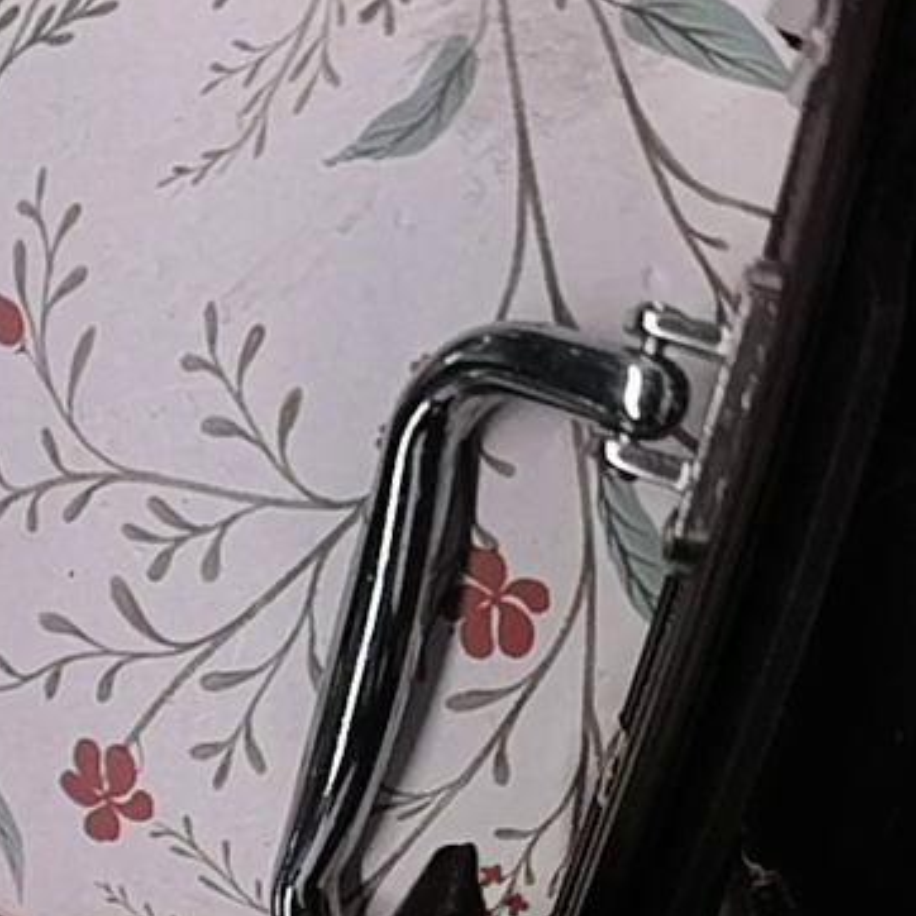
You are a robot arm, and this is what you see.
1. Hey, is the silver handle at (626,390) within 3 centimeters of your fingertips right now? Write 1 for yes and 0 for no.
0
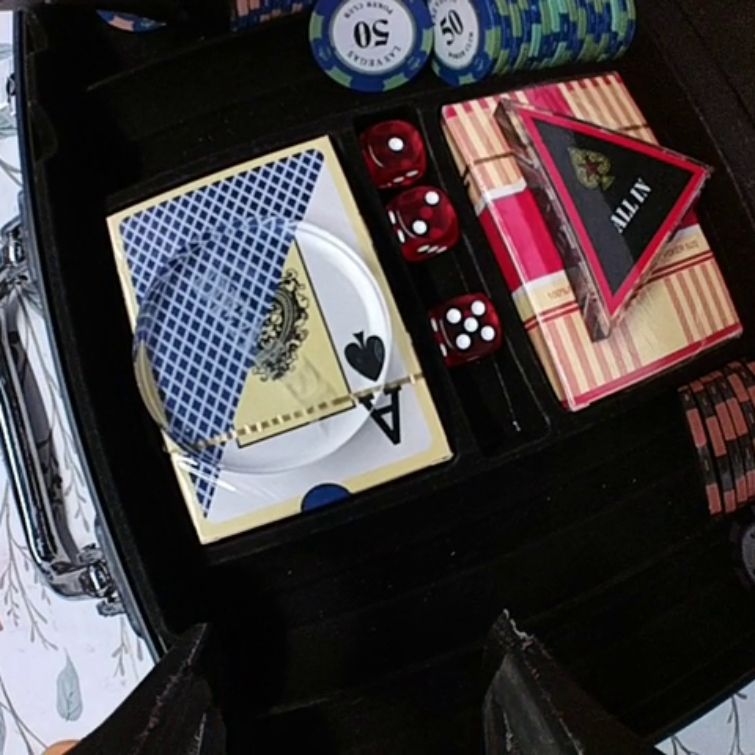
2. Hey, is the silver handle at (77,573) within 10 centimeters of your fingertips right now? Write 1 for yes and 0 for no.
1
